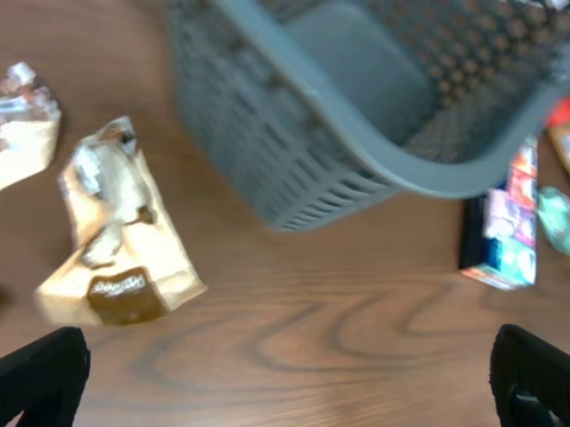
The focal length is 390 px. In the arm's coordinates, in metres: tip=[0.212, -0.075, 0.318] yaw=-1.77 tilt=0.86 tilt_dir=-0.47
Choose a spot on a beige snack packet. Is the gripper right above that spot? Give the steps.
Beige snack packet: at (126, 279)
Going straight down, the gripper lands at: (173, 355)
Gap right in the picture ≈ -0.054 m
Gap up in the picture ≈ 0.071 m
Picture right, in the arm's axes = (cos(yaw), sin(yaw)) = (cos(-1.77), sin(-1.77)) = (-0.198, -0.980)
Picture up, in the arm's axes = (-sin(yaw), cos(yaw)) = (0.980, -0.198)
Move = gap right × picture right + gap up × picture up = -0.054 × (-0.198, -0.980) + 0.071 × (0.980, -0.198) = (0.080, 0.039) m
New position = tip + move = (0.212, -0.075) + (0.080, 0.039) = (0.292, -0.036) m
Distance to move = √(0.080² + 0.039²) = 0.089 m
Lined up (within 0.02 m)? 0.089 ≥ 0.02, so no
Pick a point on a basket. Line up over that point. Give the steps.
Basket: at (286, 63)
Going straight down, the gripper lands at: (173, 355)
Gap right in the picture ≈ 0.025 m
Gap up in the picture ≈ 0.140 m
Picture right, in the arm's axes = (cos(yaw), sin(yaw)) = (cos(-1.77), sin(-1.77)) = (-0.198, -0.980)
Picture up, in the arm's axes = (-sin(yaw), cos(yaw)) = (0.980, -0.198)
Move = gap right × picture right + gap up × picture up = 0.025 × (-0.198, -0.980) + 0.140 × (0.980, -0.198) = (0.132, -0.052) m
New position = tip + move = (0.212, -0.075) + (0.132, -0.052) = (0.344, -0.127) m
Distance to move = √(0.132² + (-0.052)²) = 0.142 m
Lined up to begin with (within 0.02 m)? 0.142 ≥ 0.02, so no
